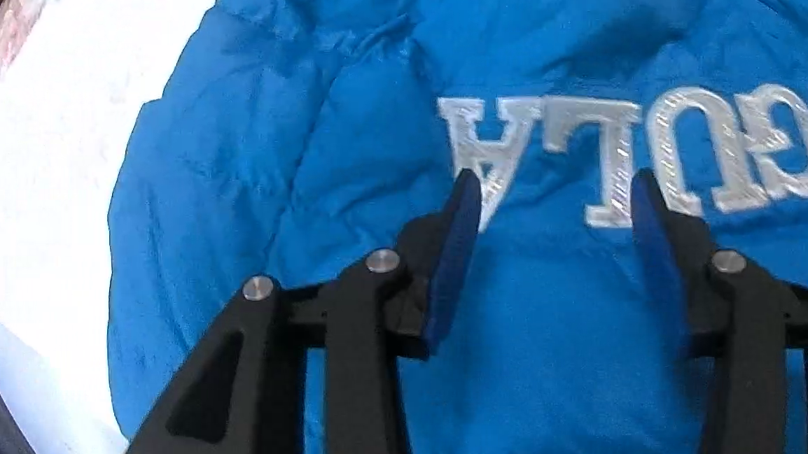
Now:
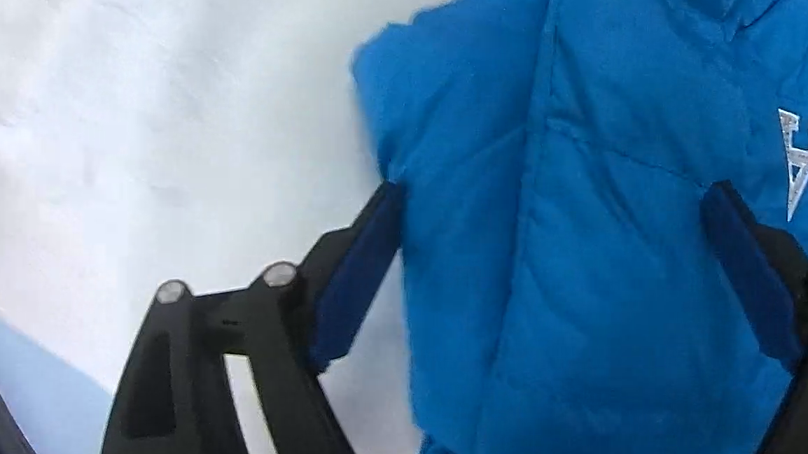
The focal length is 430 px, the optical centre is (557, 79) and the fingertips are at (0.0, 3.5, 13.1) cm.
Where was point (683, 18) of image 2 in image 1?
[288, 42]
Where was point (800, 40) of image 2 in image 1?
[487, 8]
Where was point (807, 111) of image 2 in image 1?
[496, 91]
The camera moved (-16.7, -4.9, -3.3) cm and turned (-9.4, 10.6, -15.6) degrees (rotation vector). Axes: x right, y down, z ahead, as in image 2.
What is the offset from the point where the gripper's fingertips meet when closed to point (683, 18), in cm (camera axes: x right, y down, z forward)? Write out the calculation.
Same point in image 1: (288, 42)
Lens distortion: too large to triangulate
Depth by eye ≈ 15.9 cm
Right of the camera = (x - centre x) × depth / focal length = (683 - 557) × 15.9 / 430 = 4.7 cm
Down from the camera = (y - centre y) × depth / focal length = (18 - 79) × 15.9 / 430 = -2.3 cm
Offset = (right, down, depth) - fingertips = (4.7, -2.3, 15.9) - (0.0, 3.5, 13.1) = (4.7, -5.8, 2.8) cm
If I closed now, would that point be between the fingertips? no
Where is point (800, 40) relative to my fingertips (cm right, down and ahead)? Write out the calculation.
Same point in image 1: (487, 8)
Lens distortion: too large to triangulate
Depth by eye ≈ 19.2 cm
Right of the camera ≈ 12.3 cm
Down from the camera ≈ -2.0 cm
Offset = (right, down, depth) - fingertips = (12.3, -2.0, 19.2) - (0.0, 3.5, 13.1) = (12.3, -5.5, 6.1) cm
If I closed now, would that point be between the fingertips? no
